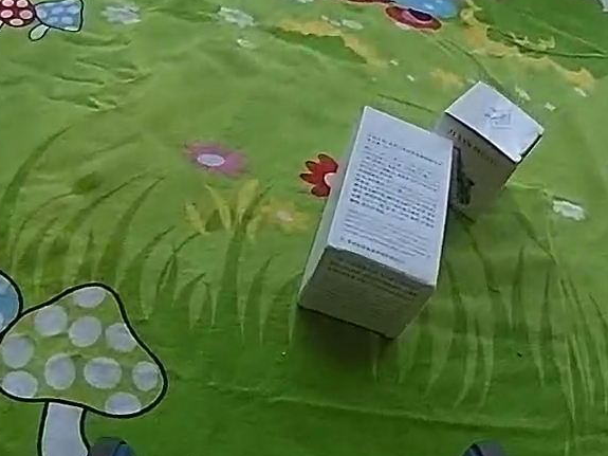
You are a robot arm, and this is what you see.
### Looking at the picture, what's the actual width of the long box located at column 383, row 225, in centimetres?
4.5

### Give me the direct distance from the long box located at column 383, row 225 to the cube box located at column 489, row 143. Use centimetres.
7.5

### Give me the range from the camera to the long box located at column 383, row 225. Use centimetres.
23.0

